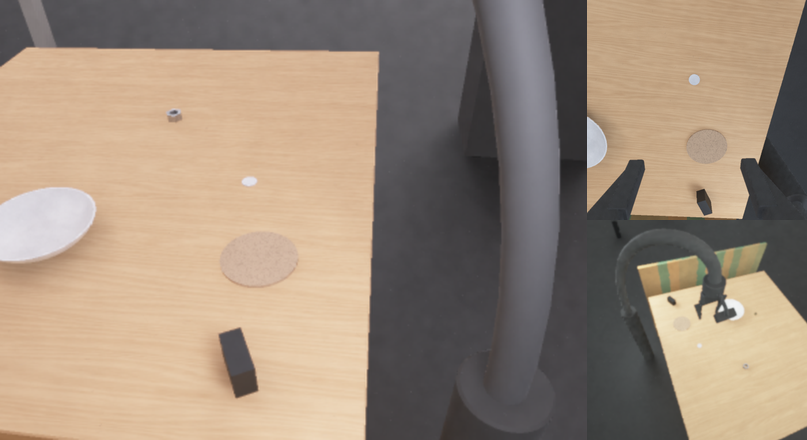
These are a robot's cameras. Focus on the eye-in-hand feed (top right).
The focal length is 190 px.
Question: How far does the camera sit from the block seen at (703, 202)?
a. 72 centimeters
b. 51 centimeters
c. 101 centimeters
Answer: b

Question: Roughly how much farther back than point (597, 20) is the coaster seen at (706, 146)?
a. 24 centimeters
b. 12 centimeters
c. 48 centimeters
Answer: b

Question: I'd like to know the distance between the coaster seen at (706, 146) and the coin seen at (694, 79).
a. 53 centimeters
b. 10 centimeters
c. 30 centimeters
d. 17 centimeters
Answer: d

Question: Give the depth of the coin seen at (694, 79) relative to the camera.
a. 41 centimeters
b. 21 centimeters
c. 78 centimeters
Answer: a

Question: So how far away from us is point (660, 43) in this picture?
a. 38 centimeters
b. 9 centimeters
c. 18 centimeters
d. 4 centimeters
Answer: a

